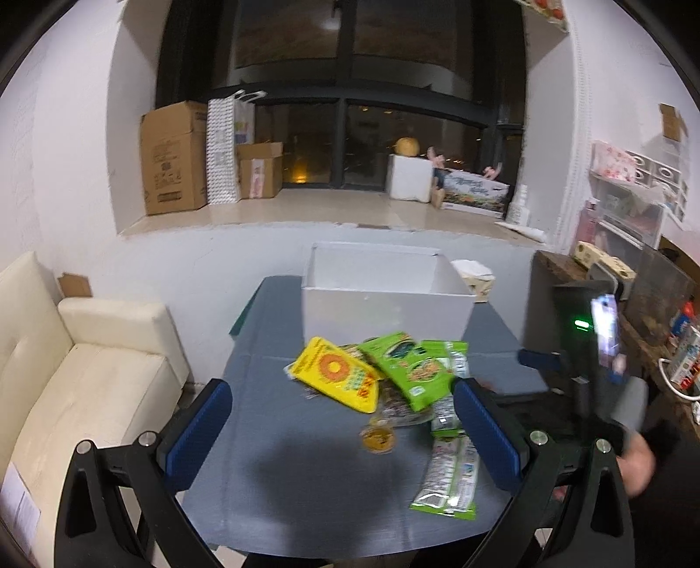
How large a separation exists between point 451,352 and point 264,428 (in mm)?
293

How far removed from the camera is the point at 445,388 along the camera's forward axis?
31.9 cm

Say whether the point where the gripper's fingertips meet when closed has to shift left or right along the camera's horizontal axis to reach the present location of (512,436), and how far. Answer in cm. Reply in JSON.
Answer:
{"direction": "right", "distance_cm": 5.4}

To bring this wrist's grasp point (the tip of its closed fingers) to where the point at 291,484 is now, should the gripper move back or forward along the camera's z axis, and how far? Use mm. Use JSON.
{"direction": "forward", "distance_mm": 128}

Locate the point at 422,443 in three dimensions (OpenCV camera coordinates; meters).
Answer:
(0.104, 0.189, 0.315)

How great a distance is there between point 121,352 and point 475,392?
1050 millimetres

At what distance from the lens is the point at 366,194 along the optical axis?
1.063 m

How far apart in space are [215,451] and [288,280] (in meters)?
0.463

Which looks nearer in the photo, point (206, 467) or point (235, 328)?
point (206, 467)

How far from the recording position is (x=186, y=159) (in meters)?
0.682

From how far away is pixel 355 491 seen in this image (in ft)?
0.844

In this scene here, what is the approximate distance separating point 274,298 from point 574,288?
56.1 cm

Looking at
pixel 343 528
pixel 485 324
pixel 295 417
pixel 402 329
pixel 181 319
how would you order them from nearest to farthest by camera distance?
pixel 343 528 < pixel 295 417 < pixel 402 329 < pixel 485 324 < pixel 181 319

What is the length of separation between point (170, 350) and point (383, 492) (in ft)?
2.750

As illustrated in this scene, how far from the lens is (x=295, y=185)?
1.114 m

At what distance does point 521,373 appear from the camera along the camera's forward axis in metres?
0.423

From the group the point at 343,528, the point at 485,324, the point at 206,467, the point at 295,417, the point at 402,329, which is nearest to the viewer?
the point at 343,528

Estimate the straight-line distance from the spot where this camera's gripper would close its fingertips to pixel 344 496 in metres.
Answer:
0.223

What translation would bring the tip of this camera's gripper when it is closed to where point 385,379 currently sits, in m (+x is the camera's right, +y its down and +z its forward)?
(0.061, 0.081, 0.261)

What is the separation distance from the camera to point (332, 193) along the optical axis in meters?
1.041

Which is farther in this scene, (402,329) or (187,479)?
(402,329)

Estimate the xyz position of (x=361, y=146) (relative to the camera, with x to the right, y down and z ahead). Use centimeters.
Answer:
(7.4, -69.4, 105.2)

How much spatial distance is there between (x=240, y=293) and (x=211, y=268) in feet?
0.392

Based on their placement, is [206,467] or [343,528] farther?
[206,467]

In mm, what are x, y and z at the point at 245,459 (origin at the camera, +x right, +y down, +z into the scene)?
(-124, 196, 278)

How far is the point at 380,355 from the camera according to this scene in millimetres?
386

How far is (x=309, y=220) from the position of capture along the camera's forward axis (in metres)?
0.683
